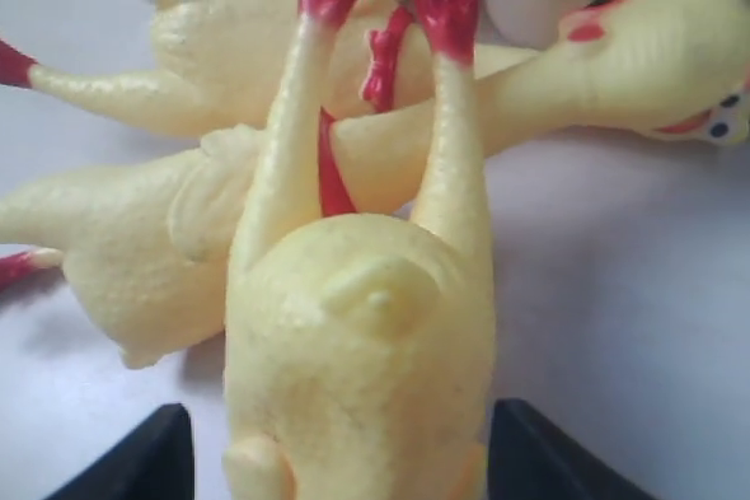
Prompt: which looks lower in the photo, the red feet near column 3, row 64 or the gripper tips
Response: the gripper tips

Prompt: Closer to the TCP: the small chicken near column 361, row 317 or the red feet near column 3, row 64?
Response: small chicken

